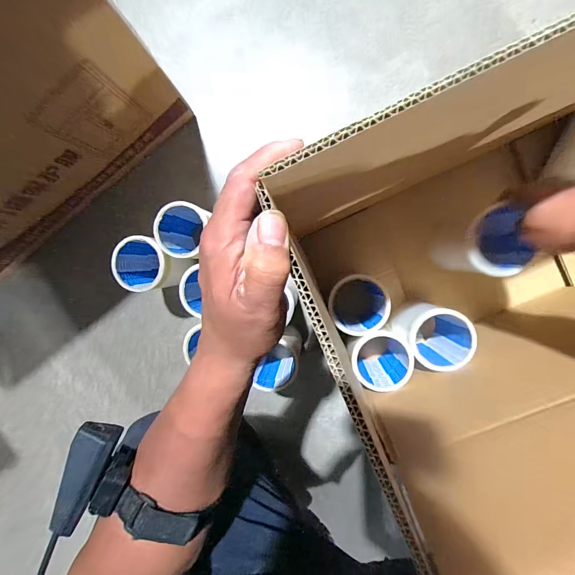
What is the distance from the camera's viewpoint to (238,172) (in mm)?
185

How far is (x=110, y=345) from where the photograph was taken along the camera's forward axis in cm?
67.1

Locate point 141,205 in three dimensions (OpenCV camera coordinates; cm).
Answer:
(-30.9, -17.3, 67.7)

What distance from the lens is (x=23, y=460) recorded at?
0.73 metres

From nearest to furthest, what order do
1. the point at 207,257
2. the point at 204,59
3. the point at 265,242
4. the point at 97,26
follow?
the point at 265,242 < the point at 207,257 < the point at 97,26 < the point at 204,59

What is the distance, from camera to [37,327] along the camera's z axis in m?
0.72

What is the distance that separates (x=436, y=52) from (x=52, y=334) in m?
1.02

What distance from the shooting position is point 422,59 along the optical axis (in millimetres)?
591

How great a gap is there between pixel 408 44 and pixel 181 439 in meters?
0.74

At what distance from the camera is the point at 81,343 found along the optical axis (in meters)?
0.68

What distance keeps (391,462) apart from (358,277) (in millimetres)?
242

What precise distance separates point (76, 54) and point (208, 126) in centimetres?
25.1

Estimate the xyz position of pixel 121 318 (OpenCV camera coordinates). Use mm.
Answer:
(-349, 65, 672)

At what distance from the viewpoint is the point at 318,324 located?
177mm

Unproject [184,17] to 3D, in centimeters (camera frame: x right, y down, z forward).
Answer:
(-20.9, -54.6, 64.8)

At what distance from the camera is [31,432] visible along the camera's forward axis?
2.327ft

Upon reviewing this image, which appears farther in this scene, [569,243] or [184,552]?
[569,243]

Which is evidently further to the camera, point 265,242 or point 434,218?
point 434,218

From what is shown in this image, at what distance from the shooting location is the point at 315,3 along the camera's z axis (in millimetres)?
625

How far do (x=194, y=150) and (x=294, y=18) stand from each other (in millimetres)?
323

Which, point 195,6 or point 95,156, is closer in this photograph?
point 95,156

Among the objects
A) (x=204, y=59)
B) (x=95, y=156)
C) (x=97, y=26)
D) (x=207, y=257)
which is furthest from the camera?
(x=204, y=59)

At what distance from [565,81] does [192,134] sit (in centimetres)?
64.3
